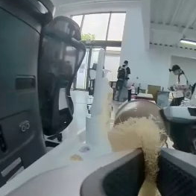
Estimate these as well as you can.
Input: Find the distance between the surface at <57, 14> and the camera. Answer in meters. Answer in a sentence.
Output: The depth of the surface at <57, 14> is 5.074 m.
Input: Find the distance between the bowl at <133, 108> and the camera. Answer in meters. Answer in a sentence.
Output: The depth of the bowl at <133, 108> is 0.189 m.
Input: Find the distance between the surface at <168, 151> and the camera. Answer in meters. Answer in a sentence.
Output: The depth of the surface at <168, 151> is 0.076 m.
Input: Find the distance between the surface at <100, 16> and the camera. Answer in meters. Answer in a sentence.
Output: The depth of the surface at <100, 16> is 4.548 m.
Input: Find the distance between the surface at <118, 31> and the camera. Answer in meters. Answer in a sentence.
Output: The depth of the surface at <118, 31> is 4.356 m.
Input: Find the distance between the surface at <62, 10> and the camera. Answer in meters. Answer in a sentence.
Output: The depth of the surface at <62, 10> is 4.885 m.
